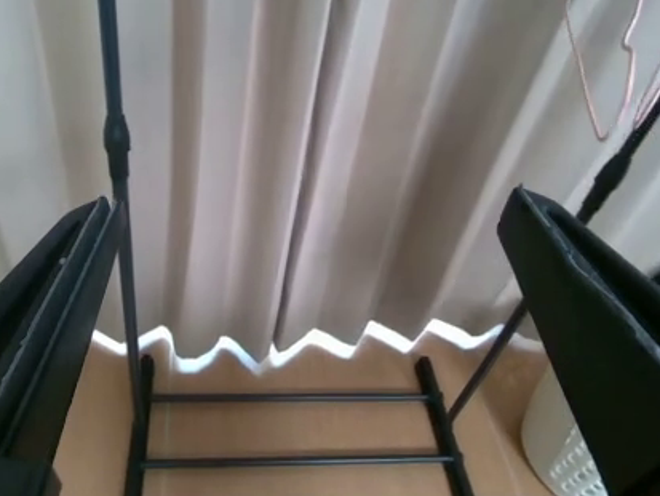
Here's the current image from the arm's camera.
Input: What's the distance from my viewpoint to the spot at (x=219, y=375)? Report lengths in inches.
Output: 55.7 in.
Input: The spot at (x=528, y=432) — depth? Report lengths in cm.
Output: 139.3 cm.
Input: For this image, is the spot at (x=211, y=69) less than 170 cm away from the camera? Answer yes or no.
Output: Yes.
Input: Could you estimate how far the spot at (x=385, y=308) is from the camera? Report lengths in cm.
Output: 152.0 cm.
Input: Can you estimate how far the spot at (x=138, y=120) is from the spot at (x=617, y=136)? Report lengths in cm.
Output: 97.7 cm.
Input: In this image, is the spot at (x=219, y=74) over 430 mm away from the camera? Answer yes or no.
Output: Yes.
